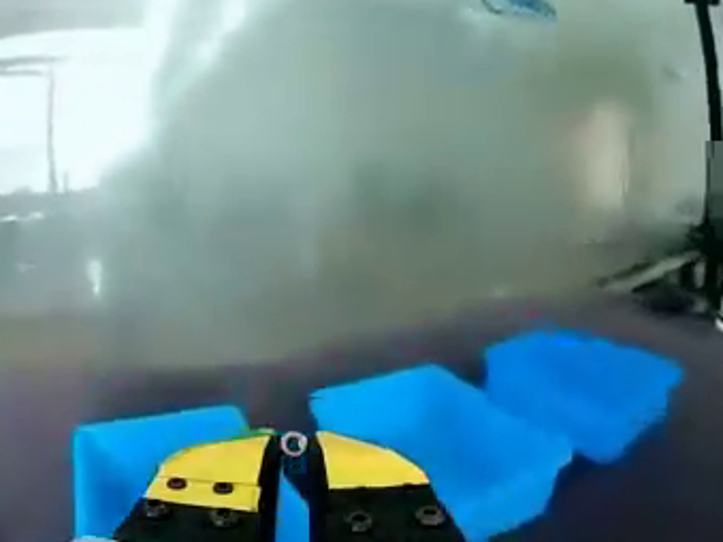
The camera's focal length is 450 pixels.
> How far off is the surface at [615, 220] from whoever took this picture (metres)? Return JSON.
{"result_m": 0.900}
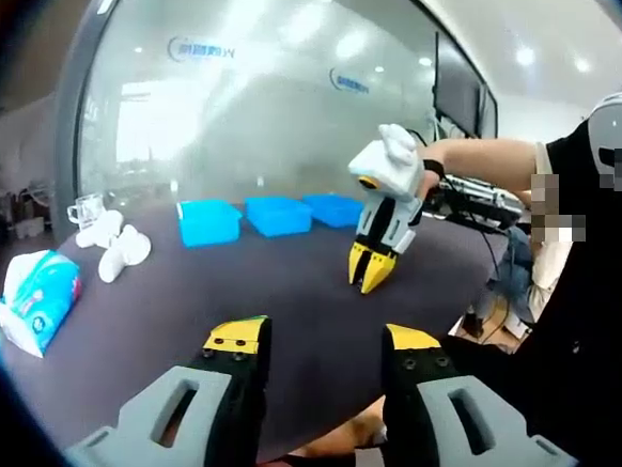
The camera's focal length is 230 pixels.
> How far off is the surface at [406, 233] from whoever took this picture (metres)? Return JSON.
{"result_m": 0.249}
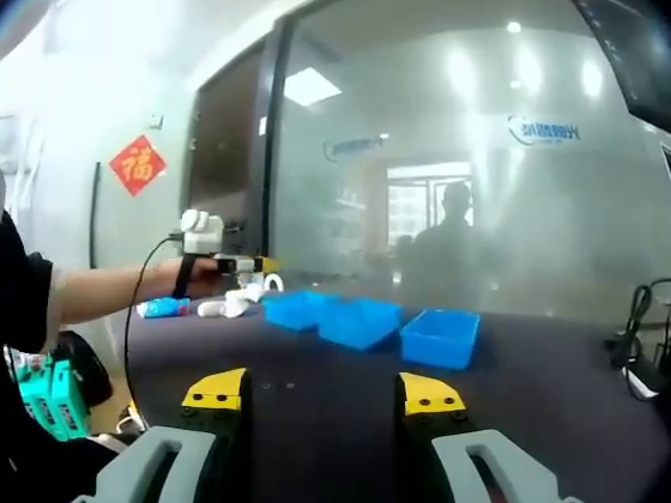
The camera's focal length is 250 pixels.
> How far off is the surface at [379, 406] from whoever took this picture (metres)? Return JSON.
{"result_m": 0.256}
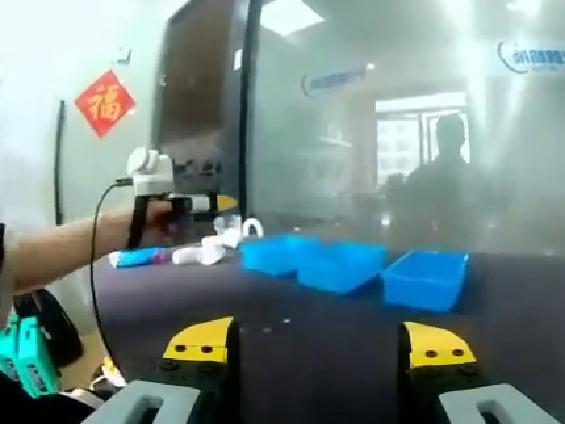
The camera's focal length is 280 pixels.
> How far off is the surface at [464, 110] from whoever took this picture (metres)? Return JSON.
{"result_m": 0.560}
